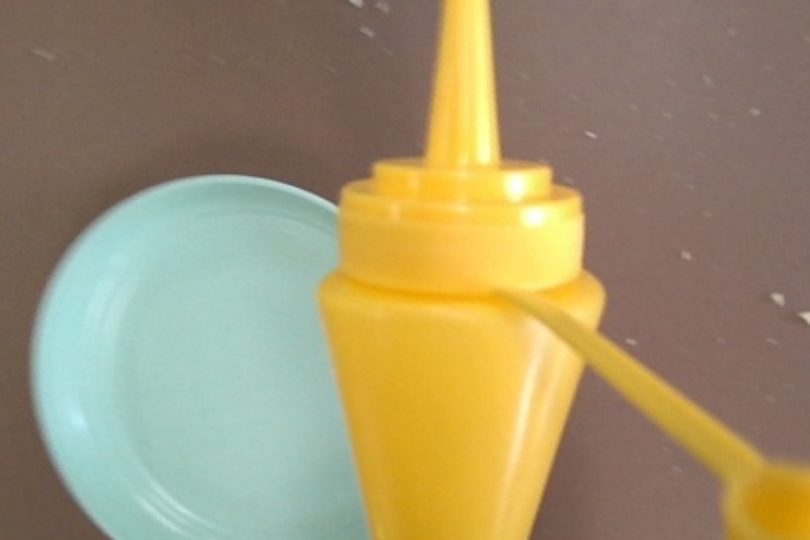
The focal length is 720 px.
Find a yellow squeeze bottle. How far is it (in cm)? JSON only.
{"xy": [456, 386], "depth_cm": 8.8}
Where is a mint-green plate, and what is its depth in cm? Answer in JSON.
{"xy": [189, 411], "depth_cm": 35.3}
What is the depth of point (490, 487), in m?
0.094
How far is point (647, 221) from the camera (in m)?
0.325
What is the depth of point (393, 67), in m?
0.321
